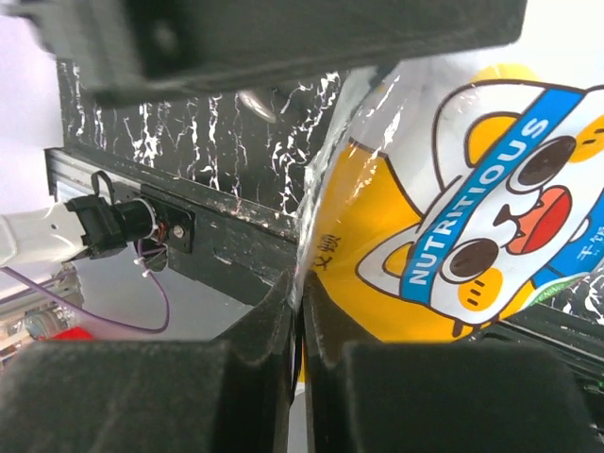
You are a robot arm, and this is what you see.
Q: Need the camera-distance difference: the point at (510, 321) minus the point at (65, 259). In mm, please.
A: -105
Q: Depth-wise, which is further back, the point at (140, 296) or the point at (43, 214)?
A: point at (140, 296)
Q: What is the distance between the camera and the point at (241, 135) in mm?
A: 466
